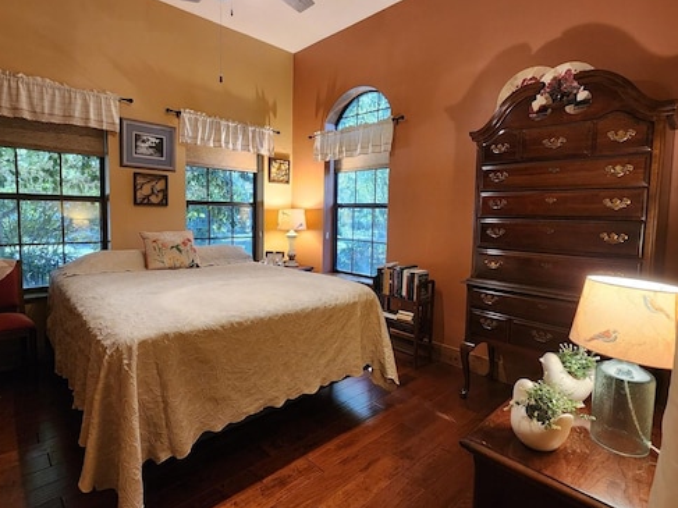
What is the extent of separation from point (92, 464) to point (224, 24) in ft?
13.4

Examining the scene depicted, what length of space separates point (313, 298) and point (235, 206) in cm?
254

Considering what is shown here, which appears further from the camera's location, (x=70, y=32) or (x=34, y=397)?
(x=70, y=32)

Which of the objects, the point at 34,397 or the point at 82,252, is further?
the point at 82,252

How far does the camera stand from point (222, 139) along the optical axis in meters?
4.02

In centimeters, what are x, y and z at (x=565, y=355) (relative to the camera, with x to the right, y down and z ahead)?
(77, 35, 126)

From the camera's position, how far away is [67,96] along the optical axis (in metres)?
3.08

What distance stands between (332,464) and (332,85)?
12.2ft

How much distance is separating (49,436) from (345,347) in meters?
1.75

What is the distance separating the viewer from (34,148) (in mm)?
3062

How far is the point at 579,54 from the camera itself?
2.42 m

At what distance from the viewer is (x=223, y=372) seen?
1.80m

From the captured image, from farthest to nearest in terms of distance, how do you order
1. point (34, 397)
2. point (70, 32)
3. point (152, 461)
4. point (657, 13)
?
point (70, 32)
point (34, 397)
point (657, 13)
point (152, 461)

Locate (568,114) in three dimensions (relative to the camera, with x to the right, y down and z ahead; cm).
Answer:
(130, -79, 204)

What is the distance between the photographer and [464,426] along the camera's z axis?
2.29 meters

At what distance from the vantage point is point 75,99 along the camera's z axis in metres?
3.11

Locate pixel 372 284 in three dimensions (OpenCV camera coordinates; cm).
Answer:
(34, 31, 378)

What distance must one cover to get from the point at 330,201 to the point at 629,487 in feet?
12.6

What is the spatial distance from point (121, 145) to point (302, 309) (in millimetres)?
2562

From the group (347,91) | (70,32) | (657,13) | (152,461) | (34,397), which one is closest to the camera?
(152,461)

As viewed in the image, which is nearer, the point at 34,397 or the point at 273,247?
the point at 34,397

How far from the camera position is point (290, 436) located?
2.19m

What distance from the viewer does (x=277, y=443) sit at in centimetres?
213
